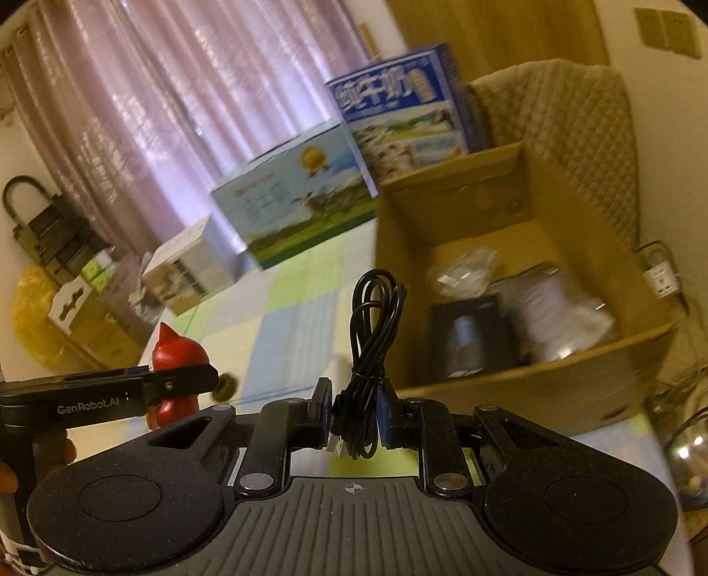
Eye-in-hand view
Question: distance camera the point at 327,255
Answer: About 60.6 centimetres

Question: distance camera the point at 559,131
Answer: About 52.3 centimetres

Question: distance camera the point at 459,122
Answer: About 45.6 centimetres

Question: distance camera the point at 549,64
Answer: About 45.3 centimetres

